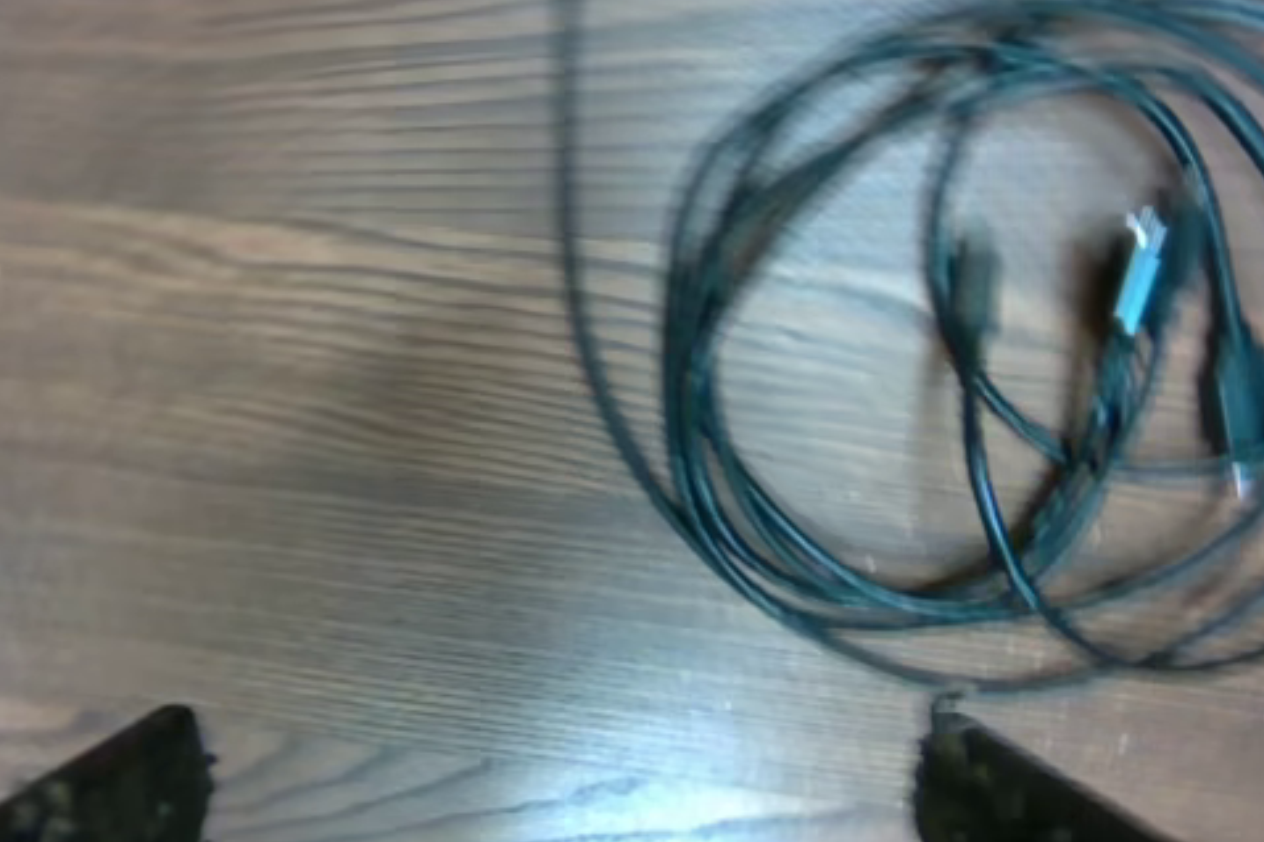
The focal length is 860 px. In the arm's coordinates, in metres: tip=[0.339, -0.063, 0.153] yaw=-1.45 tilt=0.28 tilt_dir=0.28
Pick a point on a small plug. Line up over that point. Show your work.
Small plug: pixel (1241, 386)
Going straight down, the gripper lands at: (590, 468)
Error right in the picture ≈ 0.178 m
Error up in the picture ≈ 0.029 m
Picture right, in the arm's axes = (cos(yaw), sin(yaw)) = (cos(-1.45), sin(-1.45)) = (0.121, -0.993)
Picture up, in the arm's axes = (-sin(yaw), cos(yaw)) = (0.993, 0.121)
Move = error right × picture right + error up × picture up = 0.178 × (0.121, -0.993) + 0.029 × (0.993, 0.121) = (0.050, -0.173) m
Goal = tip + move = (0.339, -0.063) + (0.050, -0.173) = (0.389, -0.236) m
Length of the move = √(0.050² + (-0.173)²) = 0.180 m
Lined up already (within 0.02 m)? 0.180 ≥ 0.02, so no
